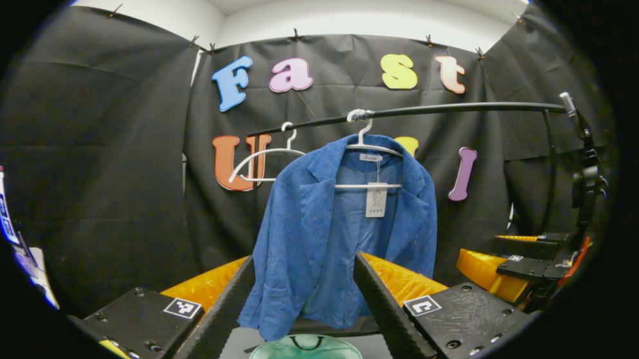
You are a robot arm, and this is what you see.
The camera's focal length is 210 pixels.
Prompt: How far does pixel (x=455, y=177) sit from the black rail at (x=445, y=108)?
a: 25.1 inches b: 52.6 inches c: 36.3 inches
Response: a

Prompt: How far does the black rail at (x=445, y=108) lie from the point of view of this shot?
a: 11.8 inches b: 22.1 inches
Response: a

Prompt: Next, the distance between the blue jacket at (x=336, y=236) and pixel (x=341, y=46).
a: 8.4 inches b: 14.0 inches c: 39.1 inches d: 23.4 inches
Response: c

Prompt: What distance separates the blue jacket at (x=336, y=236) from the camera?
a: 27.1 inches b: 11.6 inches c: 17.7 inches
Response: c

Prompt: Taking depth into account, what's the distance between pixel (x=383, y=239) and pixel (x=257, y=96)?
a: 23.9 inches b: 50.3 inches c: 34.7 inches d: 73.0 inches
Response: c

